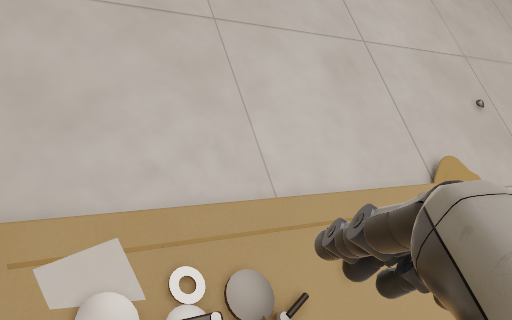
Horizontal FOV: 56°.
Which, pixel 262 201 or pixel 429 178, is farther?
pixel 429 178

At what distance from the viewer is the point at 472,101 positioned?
5.125 ft

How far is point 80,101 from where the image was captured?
85.5 cm

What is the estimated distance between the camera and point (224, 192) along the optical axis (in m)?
0.906

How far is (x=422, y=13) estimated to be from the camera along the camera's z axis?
5.633 feet

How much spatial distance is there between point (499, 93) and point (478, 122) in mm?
262

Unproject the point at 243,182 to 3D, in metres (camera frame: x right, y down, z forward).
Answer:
(-0.024, 0.044, 0.940)

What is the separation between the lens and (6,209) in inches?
27.68

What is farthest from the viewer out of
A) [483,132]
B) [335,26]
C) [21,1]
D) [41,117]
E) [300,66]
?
[483,132]

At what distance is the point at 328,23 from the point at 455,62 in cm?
54.2

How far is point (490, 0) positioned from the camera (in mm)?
2118

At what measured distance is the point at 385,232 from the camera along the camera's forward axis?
0.159 metres

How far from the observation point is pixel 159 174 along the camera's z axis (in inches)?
33.76

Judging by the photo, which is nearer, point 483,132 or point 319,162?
point 319,162

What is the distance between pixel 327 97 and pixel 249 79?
0.725 feet

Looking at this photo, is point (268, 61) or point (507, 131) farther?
point (507, 131)

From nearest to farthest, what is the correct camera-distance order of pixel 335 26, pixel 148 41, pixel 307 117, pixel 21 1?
pixel 21 1 < pixel 148 41 < pixel 307 117 < pixel 335 26

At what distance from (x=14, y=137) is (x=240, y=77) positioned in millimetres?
497

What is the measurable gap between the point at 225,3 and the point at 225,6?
0.037 feet

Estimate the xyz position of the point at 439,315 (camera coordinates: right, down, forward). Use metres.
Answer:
(0.351, 0.297, 0.928)

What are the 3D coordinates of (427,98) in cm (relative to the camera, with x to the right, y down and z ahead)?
(50.7, -18.2, 143.6)

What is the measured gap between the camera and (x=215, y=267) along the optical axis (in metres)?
0.751

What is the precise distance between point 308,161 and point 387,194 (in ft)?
0.596
